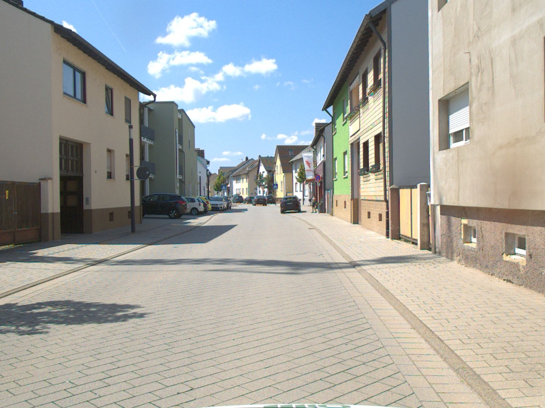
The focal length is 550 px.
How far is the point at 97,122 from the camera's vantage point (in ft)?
78.7

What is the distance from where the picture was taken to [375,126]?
20729 mm

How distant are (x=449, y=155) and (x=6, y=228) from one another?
13179 millimetres

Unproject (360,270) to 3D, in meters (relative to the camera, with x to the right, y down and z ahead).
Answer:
(1.78, 1.27, 11.06)

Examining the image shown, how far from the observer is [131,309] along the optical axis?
7.32 metres

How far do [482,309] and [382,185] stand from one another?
13080 mm

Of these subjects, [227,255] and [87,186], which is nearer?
[227,255]

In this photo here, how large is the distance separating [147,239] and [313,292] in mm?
12803

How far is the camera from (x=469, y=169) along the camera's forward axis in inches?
402

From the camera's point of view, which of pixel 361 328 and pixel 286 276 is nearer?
pixel 361 328

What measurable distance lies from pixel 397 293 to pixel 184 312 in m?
3.20

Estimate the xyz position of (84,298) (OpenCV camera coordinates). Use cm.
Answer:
(-282, 135, 832)

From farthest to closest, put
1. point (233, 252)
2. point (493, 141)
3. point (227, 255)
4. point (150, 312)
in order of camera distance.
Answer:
point (233, 252), point (227, 255), point (493, 141), point (150, 312)

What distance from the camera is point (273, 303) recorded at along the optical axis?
764 cm

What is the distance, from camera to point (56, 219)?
64.3 ft

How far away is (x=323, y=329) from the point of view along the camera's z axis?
20.7 feet

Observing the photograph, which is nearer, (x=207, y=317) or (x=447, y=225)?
(x=207, y=317)

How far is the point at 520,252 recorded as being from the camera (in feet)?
29.3

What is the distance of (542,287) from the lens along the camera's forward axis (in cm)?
784

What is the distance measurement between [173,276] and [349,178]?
2022 centimetres

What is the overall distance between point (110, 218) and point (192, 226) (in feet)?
15.3

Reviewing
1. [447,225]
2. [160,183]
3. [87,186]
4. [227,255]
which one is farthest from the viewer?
[160,183]

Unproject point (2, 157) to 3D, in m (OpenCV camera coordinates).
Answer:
(-9.38, -1.54, 19.22)
